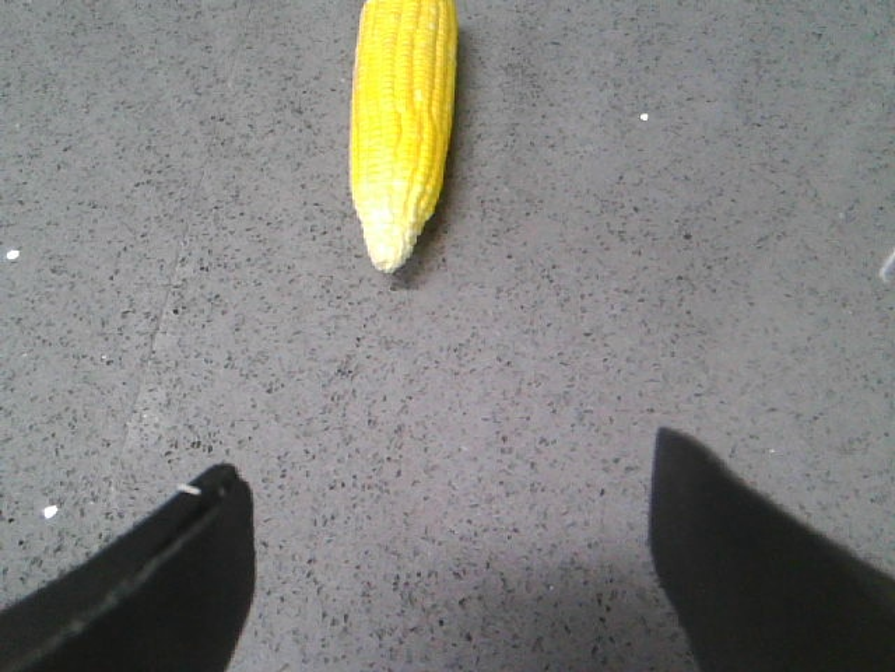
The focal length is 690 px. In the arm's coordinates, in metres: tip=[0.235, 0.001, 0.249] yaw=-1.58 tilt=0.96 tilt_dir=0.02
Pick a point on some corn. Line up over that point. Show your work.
Corn: at (406, 62)
Spot straight below the gripper: (482, 652)
Gap right in the picture ≈ -0.024 m
Gap up in the picture ≈ 0.245 m
Picture right, in the arm's axes = (cos(yaw), sin(yaw)) = (cos(-1.58), sin(-1.58)) = (-0.009, -1.000)
Picture up, in the arm's axes = (-sin(yaw), cos(yaw)) = (1.000, -0.009)
Move = gap right * picture right + gap up * picture up = -0.024 * (-0.009, -1.000) + 0.245 * (1.000, -0.009) = (0.245, 0.022) m
New position = tip + move = (0.235, 0.001) + (0.245, 0.022) = (0.480, 0.023) m
Length of the move = sqrt(0.245^2 + 0.022^2) = 0.246 m
Lined up before the move (within 0.02 m)? 0.246 >= 0.02, so no
